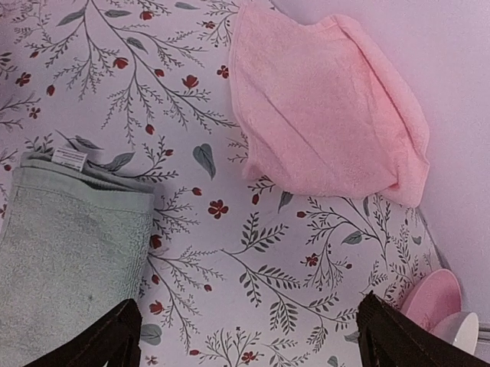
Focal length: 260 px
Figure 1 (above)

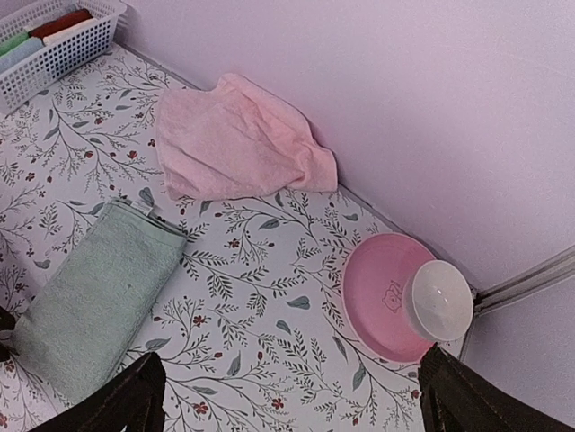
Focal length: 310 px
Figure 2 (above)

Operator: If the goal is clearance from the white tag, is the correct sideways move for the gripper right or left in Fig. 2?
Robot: right
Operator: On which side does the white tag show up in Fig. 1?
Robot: left
